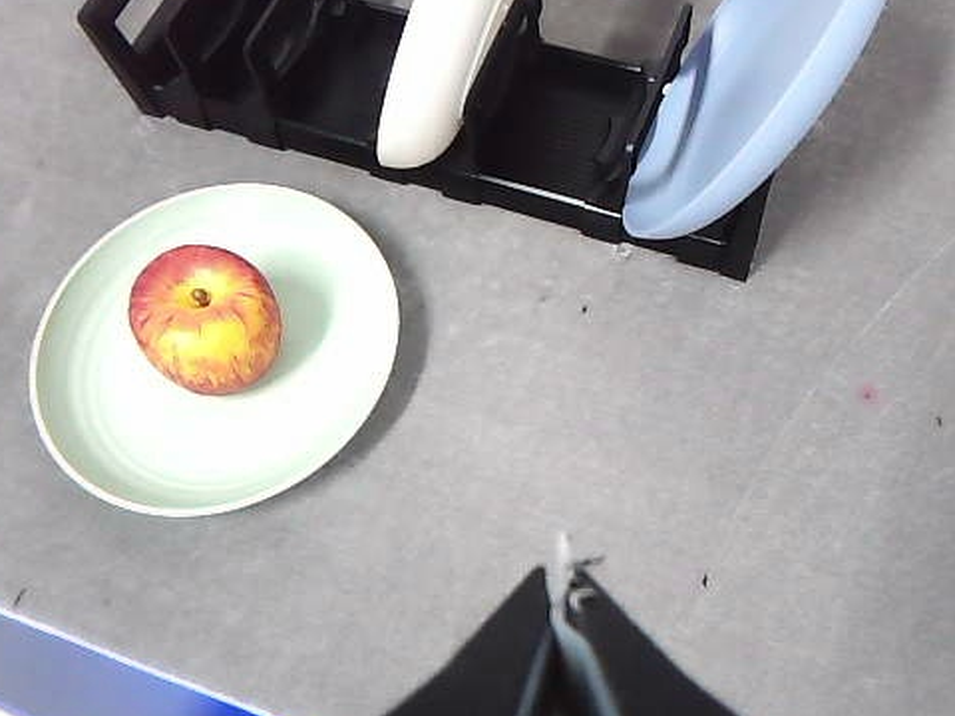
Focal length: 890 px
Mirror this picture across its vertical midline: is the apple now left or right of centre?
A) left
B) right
B
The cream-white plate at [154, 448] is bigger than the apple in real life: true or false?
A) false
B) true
B
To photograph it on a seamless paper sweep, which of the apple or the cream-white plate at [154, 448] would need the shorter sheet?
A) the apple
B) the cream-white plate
A
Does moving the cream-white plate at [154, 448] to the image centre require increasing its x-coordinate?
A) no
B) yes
B
